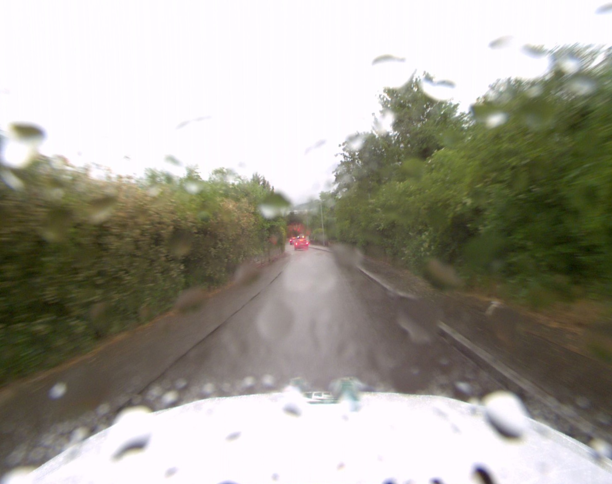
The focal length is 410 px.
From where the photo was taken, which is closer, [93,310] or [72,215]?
[72,215]

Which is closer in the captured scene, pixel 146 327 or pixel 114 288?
pixel 114 288

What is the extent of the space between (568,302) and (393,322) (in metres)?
2.85

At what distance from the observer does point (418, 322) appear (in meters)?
7.52

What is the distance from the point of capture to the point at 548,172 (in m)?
6.39

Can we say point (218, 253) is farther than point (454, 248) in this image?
Yes

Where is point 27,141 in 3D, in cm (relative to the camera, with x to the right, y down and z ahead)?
(-269, -96, 401)

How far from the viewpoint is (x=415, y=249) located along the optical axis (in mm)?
13644

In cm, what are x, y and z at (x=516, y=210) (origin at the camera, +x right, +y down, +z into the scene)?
(369, -54, 704)

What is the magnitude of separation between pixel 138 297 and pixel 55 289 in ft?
8.10

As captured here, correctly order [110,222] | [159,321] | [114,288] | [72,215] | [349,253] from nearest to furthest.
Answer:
[72,215] < [110,222] < [114,288] < [159,321] < [349,253]

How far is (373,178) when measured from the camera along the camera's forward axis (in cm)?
2274

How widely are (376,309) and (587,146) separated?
5542 millimetres

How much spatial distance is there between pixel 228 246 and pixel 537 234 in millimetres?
9163

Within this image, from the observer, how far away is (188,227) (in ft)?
29.7

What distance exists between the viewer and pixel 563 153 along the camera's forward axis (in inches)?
184

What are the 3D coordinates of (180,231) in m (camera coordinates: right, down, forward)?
(-2.86, -0.25, 9.45)

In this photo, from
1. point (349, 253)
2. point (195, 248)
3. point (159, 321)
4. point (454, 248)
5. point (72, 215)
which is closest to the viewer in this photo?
point (72, 215)

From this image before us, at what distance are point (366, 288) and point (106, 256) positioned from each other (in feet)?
28.1

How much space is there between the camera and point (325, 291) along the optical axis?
1250 centimetres

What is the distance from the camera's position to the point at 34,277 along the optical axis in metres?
4.65

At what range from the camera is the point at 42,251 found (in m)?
4.61

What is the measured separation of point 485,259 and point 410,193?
254 cm
